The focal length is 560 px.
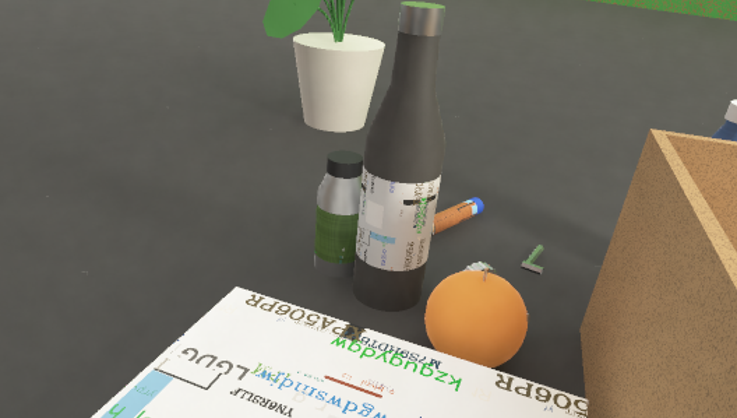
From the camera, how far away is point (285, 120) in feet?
2.87

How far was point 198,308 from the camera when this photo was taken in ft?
1.44

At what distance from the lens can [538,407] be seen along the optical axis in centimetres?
32.5

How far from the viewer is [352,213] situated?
469mm

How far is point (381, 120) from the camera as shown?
40.4cm

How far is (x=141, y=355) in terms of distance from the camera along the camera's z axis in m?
0.38

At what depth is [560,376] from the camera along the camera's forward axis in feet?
1.33

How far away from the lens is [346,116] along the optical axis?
839 mm

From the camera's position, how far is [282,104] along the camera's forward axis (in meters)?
0.95
